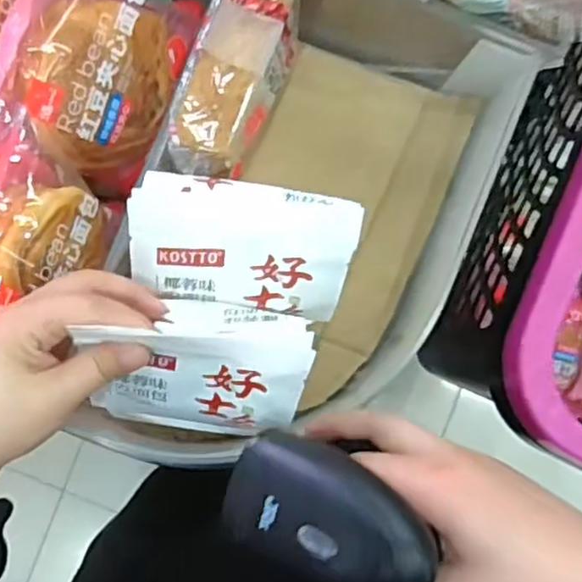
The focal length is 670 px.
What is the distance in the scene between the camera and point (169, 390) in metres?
0.346

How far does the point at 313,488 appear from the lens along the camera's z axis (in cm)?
28.1

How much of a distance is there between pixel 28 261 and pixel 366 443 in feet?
0.680

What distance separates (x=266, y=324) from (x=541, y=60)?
0.230 m

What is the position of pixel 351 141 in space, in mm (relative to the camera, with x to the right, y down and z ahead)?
(36, -99, 492)

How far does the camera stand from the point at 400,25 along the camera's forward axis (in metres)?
0.485

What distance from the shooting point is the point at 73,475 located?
3.963 ft

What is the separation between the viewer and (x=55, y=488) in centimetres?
119.0

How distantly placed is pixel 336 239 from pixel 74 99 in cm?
16.5

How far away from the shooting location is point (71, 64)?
36.8cm

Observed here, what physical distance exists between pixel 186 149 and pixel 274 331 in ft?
0.401

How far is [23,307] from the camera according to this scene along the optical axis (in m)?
0.293

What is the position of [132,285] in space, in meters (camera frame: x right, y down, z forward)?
(-0.083, -0.001, 0.336)

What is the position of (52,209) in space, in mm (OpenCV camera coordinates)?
(-138, -45, 373)

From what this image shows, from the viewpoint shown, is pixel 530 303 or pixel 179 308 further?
pixel 530 303

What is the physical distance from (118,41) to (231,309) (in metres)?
0.164

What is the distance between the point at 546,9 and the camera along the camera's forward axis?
41.4cm

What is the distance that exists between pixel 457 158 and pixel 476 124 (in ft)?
0.084

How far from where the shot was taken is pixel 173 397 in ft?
1.152
